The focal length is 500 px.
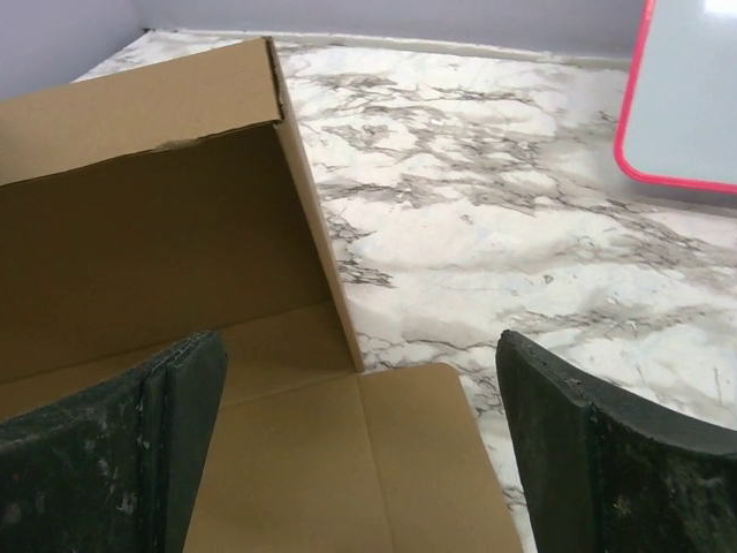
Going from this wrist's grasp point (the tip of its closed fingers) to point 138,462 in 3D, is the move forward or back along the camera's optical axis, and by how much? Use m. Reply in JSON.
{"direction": "back", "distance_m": 0.052}

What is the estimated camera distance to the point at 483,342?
0.305 meters

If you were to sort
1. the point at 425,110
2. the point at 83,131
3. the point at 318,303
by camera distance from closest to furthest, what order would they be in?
the point at 83,131
the point at 318,303
the point at 425,110

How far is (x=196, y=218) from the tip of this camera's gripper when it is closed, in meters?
0.134

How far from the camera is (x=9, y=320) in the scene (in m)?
0.281

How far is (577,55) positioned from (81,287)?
505 millimetres

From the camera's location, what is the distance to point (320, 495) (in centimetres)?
25.9

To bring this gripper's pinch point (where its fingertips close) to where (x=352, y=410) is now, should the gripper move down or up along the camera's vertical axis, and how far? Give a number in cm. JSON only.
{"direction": "down", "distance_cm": 5.8}

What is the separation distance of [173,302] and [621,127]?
0.324 meters

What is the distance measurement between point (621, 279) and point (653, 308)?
0.091 feet

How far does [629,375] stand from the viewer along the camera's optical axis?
0.276 meters

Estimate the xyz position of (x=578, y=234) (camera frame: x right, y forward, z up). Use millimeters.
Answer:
(149, 350, 30)

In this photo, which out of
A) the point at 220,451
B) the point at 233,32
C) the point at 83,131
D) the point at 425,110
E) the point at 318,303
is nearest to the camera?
the point at 83,131

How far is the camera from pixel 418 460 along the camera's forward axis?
263 millimetres

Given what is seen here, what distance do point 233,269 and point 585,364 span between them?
20.9cm

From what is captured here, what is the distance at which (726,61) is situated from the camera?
32.0 cm

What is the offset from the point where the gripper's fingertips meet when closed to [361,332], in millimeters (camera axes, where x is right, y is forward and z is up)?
(-2, 175, -16)

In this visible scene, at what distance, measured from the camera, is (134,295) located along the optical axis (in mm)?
286

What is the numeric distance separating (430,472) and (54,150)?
0.219 m

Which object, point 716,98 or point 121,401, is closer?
point 121,401

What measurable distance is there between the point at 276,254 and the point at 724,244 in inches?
11.45

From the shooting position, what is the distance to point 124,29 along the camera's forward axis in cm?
76.7

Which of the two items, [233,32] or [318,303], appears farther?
[233,32]

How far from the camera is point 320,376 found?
0.305 m

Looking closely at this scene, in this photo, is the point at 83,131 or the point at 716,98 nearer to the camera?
the point at 83,131

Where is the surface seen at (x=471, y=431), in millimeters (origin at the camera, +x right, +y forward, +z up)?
(56, 268, -84)

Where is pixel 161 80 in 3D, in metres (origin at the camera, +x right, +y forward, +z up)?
(-0.079, 0.192, 0.075)
